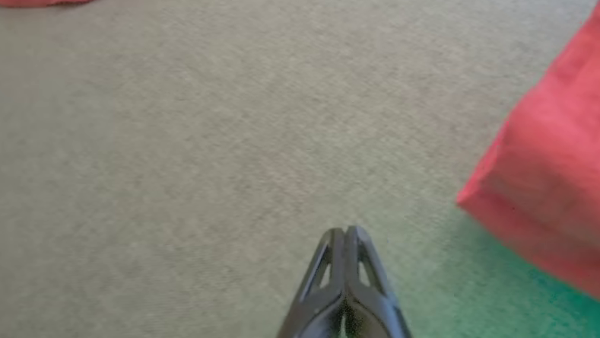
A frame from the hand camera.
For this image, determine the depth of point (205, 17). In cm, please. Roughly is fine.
Close to 21 cm.
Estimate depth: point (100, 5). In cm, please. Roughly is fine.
The camera is 24 cm from point (100, 5).
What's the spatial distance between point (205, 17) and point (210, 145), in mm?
It comes to 85 mm.
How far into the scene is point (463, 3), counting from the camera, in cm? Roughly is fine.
Estimated at 17 cm.
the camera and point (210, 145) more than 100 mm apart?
Yes
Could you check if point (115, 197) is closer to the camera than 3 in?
No
